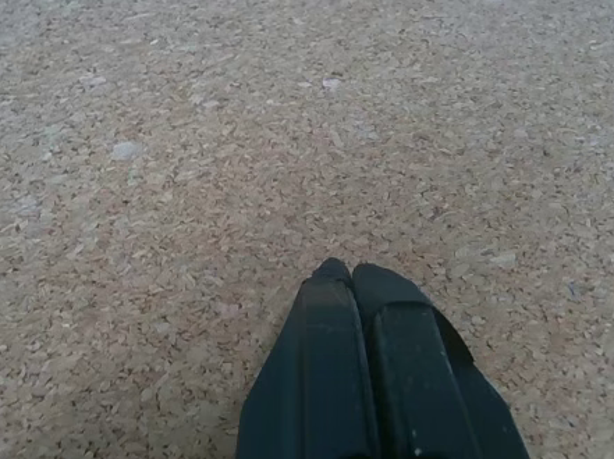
**Question:** How far is pixel [465, 210] from me, looking through this camera?
a. 1.1 inches
b. 0.5 inches
c. 2.3 inches
d. 4.7 inches
**Answer:** d

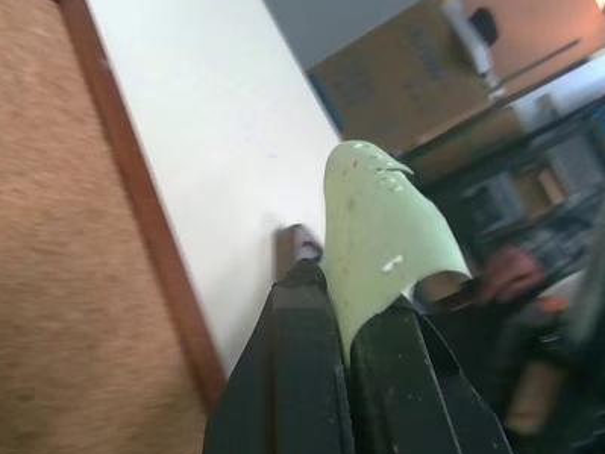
**Question:** How far is pixel [451, 428] from me, looking through this camera?
a. 5.3 inches
b. 2.4 inches
c. 1.6 inches
d. 3.6 inches
**Answer:** b

